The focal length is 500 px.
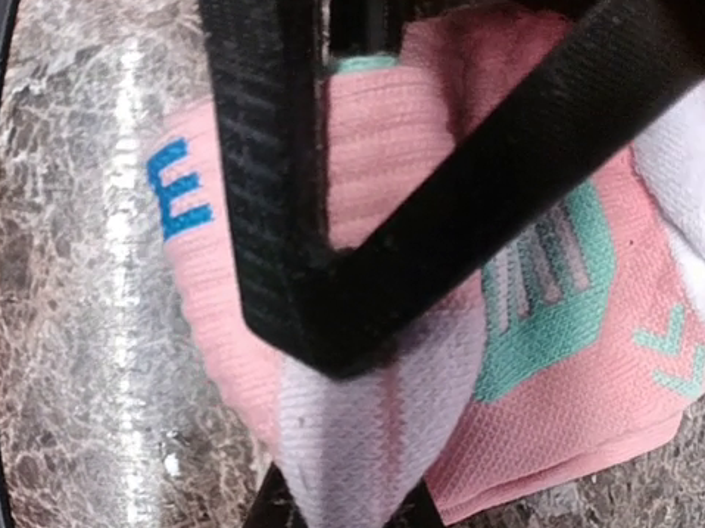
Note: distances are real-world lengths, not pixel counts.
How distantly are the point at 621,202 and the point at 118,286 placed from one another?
105 millimetres

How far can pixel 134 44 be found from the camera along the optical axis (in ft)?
0.32

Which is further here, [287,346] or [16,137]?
[16,137]

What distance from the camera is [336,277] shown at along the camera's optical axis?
0.05 meters

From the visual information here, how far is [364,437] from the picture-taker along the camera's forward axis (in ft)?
0.21

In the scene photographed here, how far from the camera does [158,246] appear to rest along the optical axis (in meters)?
0.10

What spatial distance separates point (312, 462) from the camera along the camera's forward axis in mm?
63

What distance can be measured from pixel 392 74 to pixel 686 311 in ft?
0.26

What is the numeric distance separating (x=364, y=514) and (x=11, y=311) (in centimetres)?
8.4

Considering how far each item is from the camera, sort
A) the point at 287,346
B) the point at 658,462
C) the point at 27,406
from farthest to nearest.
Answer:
the point at 658,462, the point at 27,406, the point at 287,346

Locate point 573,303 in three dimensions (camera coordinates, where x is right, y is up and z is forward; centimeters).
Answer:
(4.3, -0.7, 9.2)

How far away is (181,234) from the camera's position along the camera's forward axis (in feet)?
0.26

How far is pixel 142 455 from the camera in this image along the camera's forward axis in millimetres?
94

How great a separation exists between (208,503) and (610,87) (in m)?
0.10

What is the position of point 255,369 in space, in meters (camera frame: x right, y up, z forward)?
(-0.015, -0.016, 0.073)

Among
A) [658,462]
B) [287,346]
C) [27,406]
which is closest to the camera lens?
[287,346]

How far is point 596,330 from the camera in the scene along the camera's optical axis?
0.300ft

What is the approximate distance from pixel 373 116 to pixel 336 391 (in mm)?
42

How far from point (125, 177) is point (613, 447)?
0.397ft

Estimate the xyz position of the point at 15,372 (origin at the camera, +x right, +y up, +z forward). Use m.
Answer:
(-0.073, -0.023, 0.091)

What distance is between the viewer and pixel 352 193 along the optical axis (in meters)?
0.07

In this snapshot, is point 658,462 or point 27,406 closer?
point 27,406

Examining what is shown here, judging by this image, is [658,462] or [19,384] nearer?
[19,384]
